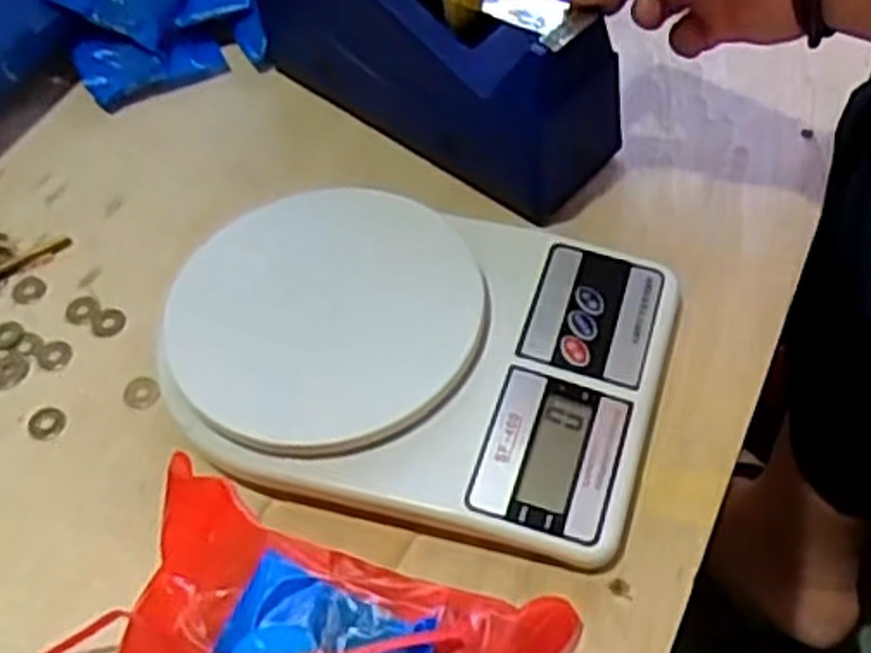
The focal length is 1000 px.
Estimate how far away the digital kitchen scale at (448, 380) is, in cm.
43.9
